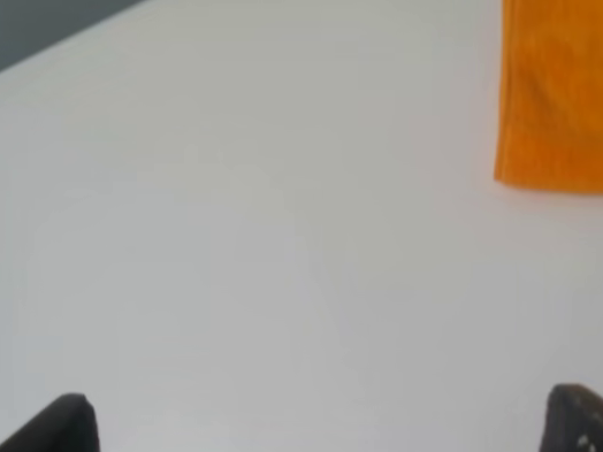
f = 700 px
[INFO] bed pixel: No bed in this image.
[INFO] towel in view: Yes.
